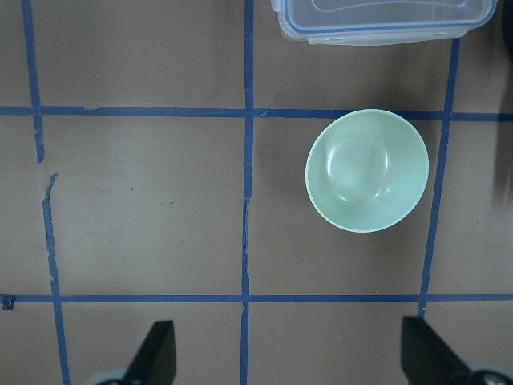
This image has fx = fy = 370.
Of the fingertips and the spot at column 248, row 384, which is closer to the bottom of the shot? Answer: the spot at column 248, row 384
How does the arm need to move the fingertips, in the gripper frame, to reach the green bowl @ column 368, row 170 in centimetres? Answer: 12.0 right; 5.2 up; 30.0 forward
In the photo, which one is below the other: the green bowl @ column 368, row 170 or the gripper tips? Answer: the gripper tips
